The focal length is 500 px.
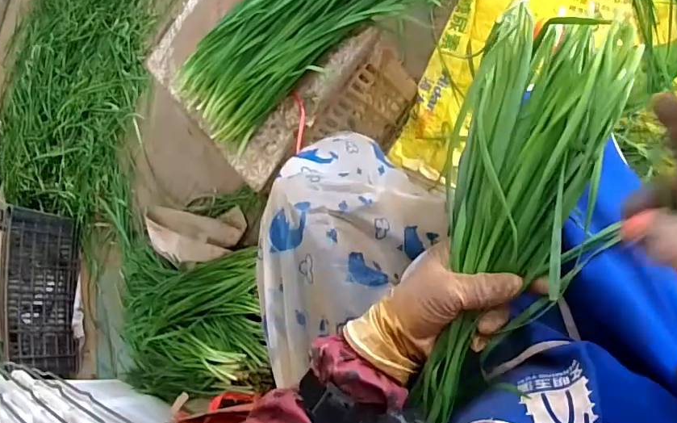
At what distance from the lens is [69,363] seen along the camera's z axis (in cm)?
133.2

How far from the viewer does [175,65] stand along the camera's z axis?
0.876 meters

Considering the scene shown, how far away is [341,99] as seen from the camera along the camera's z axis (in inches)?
30.02

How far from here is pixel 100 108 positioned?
132.0cm

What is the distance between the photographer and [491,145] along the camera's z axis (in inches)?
13.96

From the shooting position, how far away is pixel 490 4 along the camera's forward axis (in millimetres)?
904

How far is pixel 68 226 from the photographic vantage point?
1.323 metres

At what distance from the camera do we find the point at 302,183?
51.5 cm

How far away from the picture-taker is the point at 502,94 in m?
0.360
